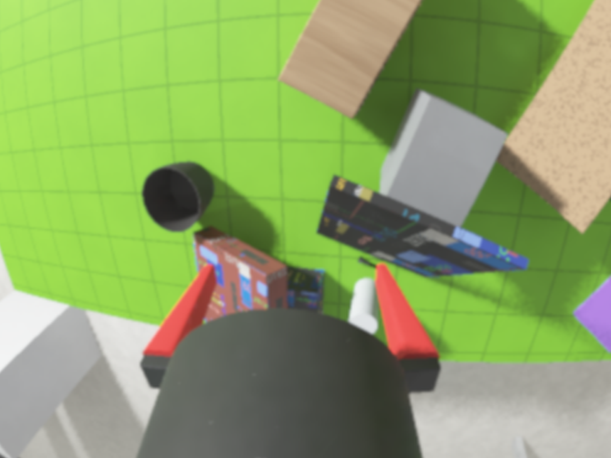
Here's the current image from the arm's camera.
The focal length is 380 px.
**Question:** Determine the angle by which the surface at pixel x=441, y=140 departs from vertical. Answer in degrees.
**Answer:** approx. 90 degrees

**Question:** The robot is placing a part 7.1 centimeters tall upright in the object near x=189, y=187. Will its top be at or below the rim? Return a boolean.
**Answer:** false

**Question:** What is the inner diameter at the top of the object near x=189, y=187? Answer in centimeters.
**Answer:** approx. 5.8 centimeters

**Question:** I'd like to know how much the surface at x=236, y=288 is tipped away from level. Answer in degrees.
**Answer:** approx. 32 degrees

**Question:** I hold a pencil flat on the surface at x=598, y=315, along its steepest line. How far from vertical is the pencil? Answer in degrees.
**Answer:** approx. 90 degrees

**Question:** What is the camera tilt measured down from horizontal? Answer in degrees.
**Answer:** approx. 63 degrees

